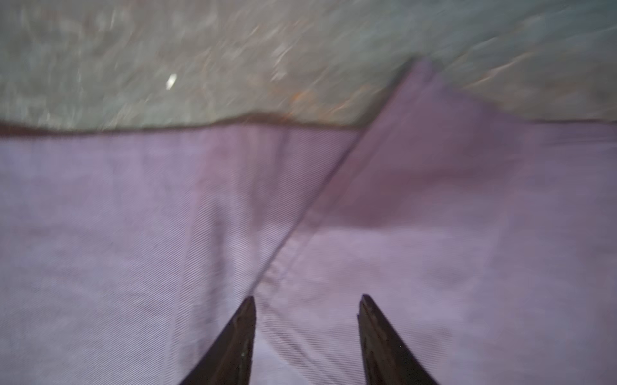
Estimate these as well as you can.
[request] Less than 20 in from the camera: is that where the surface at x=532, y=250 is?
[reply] yes
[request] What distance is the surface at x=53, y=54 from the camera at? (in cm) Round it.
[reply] Close to 16 cm.
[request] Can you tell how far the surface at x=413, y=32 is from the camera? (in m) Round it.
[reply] Roughly 0.16 m.
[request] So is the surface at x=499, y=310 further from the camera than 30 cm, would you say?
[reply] no
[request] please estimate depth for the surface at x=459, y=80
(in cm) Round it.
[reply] It's roughly 16 cm from the lens.
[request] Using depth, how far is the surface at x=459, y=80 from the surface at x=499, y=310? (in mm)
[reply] approx 167 mm
